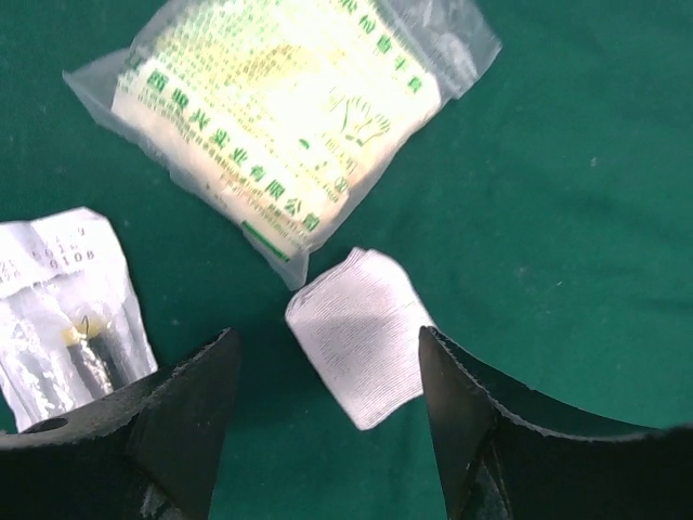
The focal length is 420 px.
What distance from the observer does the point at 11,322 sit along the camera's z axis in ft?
0.42

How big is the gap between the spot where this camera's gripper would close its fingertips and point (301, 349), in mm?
20

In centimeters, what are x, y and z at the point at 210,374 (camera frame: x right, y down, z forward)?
(-3.8, 3.0, 11.3)

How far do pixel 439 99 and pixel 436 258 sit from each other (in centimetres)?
6.2

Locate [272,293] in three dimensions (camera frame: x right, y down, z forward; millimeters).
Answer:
(-30, 11, 157)

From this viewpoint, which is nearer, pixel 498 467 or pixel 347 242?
pixel 498 467

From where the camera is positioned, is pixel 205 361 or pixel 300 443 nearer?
pixel 205 361

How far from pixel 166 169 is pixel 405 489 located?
0.16 meters

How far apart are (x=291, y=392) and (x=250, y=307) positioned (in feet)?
0.12

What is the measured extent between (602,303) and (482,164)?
9.6cm

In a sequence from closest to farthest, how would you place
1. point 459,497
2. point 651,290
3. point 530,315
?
point 459,497
point 530,315
point 651,290

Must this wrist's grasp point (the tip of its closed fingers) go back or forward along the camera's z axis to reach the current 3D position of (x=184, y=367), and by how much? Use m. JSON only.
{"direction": "back", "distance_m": 0.045}

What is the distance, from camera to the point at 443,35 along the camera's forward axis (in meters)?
0.16

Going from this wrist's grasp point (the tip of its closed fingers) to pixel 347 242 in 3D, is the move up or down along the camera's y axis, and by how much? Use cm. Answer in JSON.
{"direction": "up", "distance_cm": 3.3}

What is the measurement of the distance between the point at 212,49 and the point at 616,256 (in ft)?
0.65

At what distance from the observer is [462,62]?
0.537 ft

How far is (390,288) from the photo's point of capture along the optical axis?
163 millimetres

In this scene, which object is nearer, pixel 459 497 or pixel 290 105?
pixel 459 497

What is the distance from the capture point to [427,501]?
184 mm

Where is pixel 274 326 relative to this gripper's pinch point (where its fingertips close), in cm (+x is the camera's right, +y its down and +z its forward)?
(-2.1, -0.1, 1.0)

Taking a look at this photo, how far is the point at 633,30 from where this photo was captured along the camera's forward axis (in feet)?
0.64

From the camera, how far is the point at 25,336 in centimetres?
13.1

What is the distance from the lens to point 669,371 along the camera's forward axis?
0.733ft

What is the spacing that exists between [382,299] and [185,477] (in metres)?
0.09

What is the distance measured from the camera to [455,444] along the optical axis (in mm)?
101

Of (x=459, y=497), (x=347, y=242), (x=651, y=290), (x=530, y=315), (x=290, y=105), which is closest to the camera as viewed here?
(x=459, y=497)

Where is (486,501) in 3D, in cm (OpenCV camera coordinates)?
(2.5, 4.5, 8.0)
